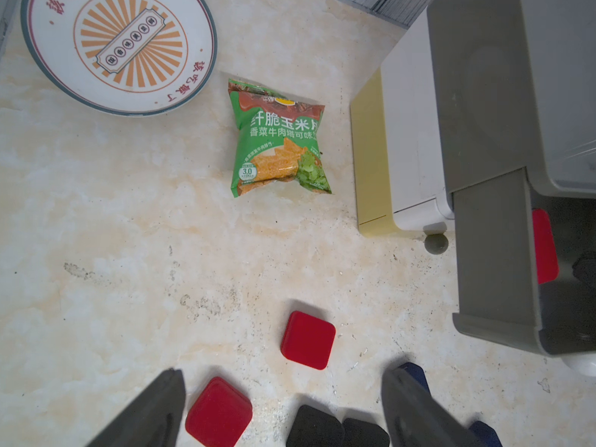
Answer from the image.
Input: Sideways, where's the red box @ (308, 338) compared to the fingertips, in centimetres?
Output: Right by 4.0 centimetres
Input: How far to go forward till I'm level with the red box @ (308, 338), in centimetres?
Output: 15.7 centimetres
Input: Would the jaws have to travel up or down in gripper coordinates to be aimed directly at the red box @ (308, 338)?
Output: Down
